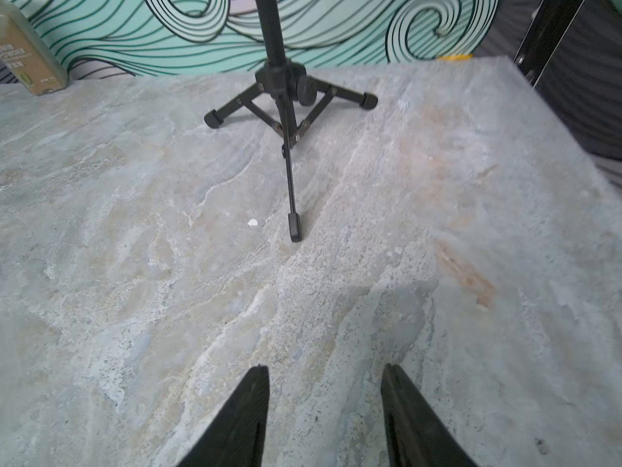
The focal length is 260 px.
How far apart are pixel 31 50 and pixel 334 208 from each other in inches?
17.42

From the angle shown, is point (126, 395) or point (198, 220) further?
point (198, 220)

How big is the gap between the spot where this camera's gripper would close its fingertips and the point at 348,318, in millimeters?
87

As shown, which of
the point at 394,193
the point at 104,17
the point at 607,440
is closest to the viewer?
the point at 607,440

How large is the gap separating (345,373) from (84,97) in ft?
1.458

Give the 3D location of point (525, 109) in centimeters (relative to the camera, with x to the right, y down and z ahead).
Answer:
(24.0, -12.9, 28.3)

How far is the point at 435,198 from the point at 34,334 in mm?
320

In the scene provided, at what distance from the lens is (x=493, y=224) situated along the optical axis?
20.9 cm

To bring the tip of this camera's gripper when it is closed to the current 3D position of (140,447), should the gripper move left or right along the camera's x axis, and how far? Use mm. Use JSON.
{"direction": "left", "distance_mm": 99}

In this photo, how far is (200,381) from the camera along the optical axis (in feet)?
0.545

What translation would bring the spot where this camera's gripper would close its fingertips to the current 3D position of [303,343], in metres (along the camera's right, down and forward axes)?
(-0.008, 0.017, 0.076)

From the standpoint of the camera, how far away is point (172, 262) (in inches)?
8.41

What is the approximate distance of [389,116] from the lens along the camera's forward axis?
0.287 meters

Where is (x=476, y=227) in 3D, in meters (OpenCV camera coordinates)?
(0.134, -0.005, 0.209)

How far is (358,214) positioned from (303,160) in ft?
0.265

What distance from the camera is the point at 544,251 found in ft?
0.635

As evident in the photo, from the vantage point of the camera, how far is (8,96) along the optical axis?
1.189 feet

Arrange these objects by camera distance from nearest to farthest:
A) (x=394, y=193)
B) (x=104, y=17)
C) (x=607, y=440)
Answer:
1. (x=607, y=440)
2. (x=394, y=193)
3. (x=104, y=17)

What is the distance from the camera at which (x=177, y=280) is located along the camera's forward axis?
0.205 meters

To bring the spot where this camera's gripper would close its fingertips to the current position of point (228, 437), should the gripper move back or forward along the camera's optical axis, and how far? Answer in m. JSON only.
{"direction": "back", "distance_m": 0.030}

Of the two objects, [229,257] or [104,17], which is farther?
[104,17]

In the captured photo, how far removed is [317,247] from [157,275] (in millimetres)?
127

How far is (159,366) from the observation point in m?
0.173

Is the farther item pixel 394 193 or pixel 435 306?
pixel 394 193

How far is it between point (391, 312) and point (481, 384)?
0.062 meters

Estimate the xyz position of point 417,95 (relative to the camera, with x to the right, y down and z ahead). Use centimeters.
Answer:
(12.7, -15.2, 30.6)

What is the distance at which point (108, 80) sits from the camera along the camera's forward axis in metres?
0.370
